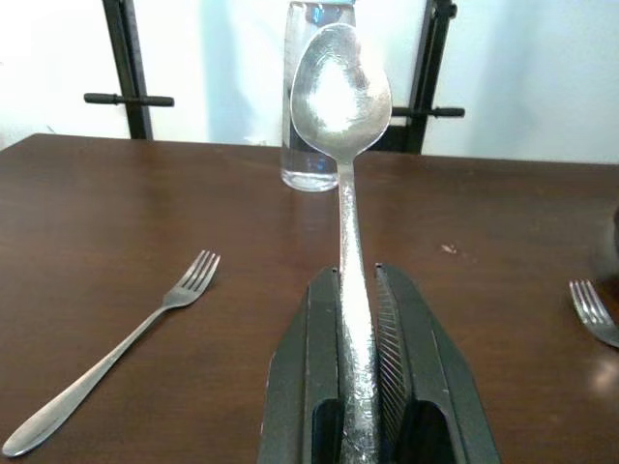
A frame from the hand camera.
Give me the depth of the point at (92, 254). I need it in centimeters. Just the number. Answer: 32.1
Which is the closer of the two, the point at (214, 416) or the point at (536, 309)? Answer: point at (214, 416)
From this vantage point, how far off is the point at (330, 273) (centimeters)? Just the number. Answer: 10.1
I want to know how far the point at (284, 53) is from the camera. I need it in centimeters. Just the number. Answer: 39.0
